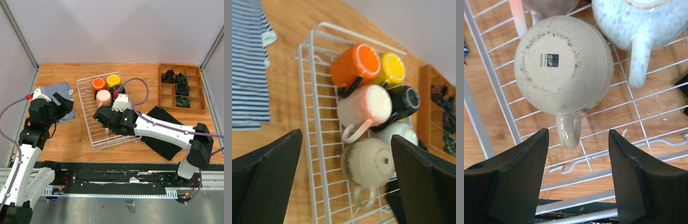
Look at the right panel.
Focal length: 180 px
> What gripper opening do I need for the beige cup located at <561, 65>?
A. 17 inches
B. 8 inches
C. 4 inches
C
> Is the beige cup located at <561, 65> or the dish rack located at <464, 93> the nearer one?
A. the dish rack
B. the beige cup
B
